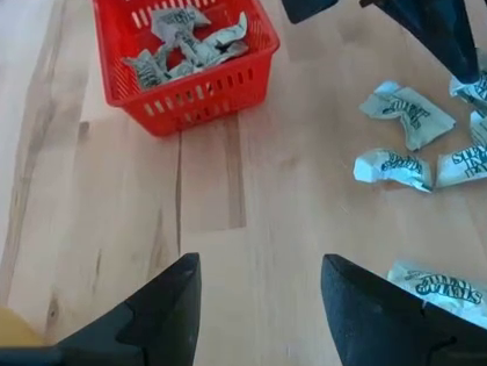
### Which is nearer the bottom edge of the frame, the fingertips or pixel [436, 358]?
Pixel [436, 358].

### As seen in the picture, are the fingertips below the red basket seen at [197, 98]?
Yes.

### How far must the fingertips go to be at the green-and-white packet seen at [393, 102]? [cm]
About 20 cm.

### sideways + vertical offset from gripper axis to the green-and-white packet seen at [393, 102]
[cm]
Right by 10 cm; up by 3 cm.

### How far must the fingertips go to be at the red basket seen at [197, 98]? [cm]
About 17 cm.

